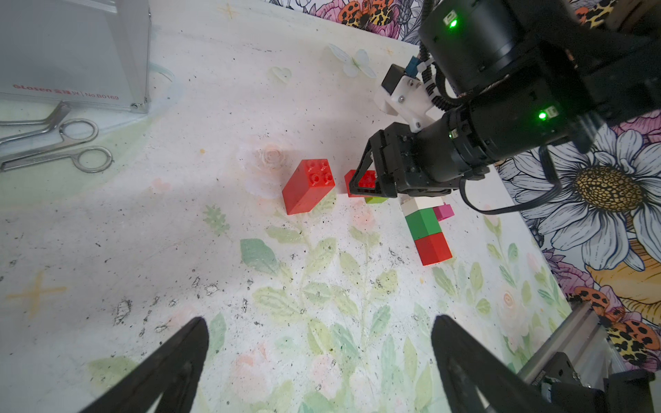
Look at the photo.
Question: How far forward is the brick at pixel column 311, row 182, measured from the fingertips along where the gripper points in cm? Roughly is fine.
Answer: ~16 cm

Question: Please say whether the brick at pixel column 311, row 182 lies to the right of the robot's hand. Yes or no?
Answer: no

